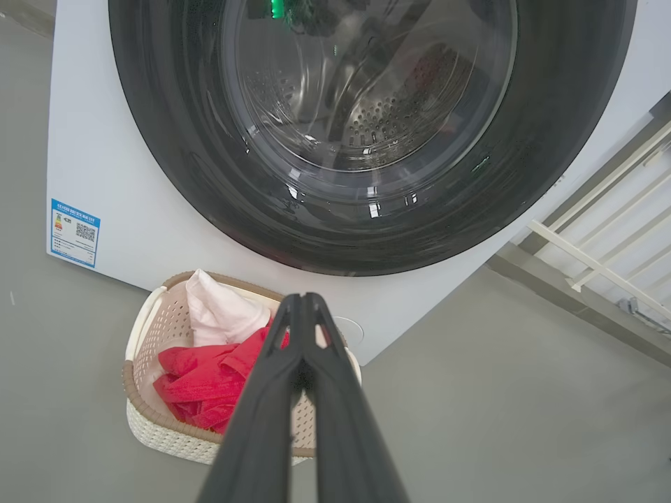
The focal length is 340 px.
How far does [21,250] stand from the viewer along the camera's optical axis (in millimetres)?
470

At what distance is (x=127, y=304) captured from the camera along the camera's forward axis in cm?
51.8

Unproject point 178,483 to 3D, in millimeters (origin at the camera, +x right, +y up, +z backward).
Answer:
(-202, -300, -405)

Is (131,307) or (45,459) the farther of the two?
(131,307)

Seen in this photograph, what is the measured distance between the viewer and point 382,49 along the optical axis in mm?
388

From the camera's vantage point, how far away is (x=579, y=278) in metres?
1.584

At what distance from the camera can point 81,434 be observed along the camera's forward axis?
1.239 ft

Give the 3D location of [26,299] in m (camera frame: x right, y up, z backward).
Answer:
(-0.434, -0.066, -0.434)

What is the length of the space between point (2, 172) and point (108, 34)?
404 millimetres

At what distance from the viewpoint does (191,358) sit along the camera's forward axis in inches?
17.47

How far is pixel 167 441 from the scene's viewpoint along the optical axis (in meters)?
0.390

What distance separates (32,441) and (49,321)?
0.526 ft

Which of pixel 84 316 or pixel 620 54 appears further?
pixel 84 316

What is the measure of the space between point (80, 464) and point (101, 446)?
0.028 metres

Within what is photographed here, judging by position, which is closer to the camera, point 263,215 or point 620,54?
point 620,54

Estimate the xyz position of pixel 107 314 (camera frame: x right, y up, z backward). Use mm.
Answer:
(-349, -97, -489)

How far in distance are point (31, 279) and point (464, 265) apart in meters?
0.634

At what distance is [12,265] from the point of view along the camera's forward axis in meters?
0.449

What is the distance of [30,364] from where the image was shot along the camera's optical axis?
391mm

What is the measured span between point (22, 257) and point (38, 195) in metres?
0.134

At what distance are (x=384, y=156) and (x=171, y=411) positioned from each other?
446 mm
